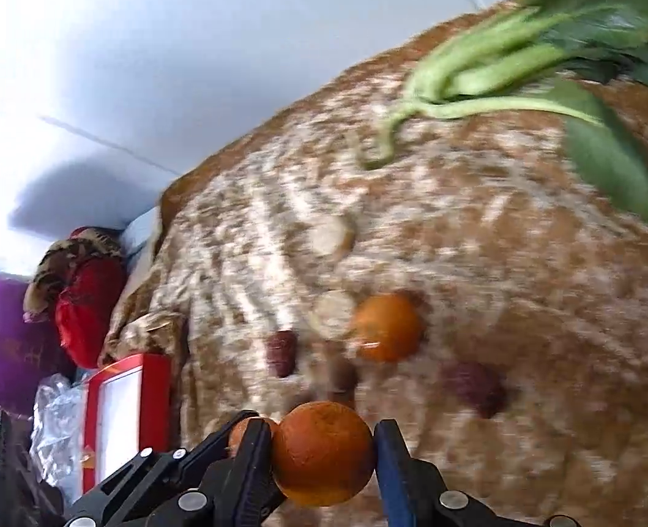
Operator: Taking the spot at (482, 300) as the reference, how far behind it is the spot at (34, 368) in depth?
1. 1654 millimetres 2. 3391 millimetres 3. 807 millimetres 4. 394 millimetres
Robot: 4.
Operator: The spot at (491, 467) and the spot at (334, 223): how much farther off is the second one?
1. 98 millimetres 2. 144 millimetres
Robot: 1.
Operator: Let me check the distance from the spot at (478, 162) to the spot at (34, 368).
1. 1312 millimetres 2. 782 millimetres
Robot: 2.
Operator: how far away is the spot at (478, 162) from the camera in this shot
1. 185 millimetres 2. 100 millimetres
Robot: 1.
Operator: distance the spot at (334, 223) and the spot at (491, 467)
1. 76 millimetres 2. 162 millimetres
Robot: 2.
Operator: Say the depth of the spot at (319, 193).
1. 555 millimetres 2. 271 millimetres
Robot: 2.
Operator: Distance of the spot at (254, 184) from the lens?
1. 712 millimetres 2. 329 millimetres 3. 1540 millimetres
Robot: 2.
